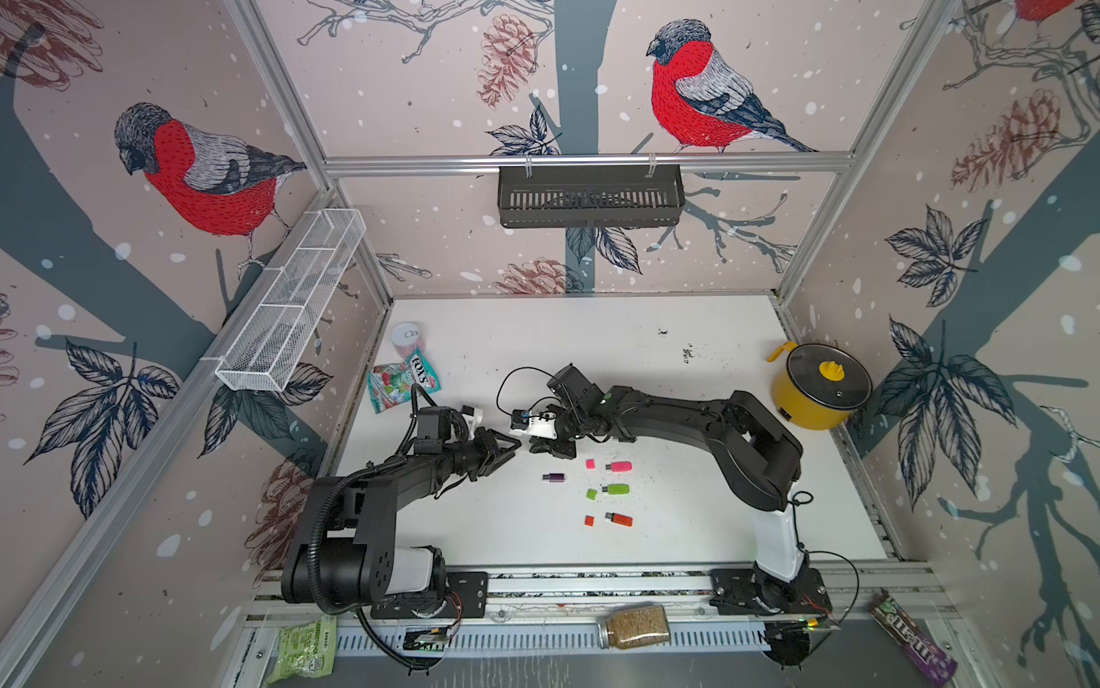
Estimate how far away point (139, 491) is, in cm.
52.0
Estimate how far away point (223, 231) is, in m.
0.705
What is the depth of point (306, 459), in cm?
91.0
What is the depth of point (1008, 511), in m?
0.624
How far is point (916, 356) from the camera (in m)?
0.768
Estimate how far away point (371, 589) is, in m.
0.427
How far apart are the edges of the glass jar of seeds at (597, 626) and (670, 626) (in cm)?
11.8
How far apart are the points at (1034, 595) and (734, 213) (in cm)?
86.8
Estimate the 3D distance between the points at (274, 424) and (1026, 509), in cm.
124.8
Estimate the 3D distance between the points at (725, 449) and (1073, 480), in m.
0.468
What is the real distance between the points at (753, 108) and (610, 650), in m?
1.072
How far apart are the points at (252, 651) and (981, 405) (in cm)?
124.6
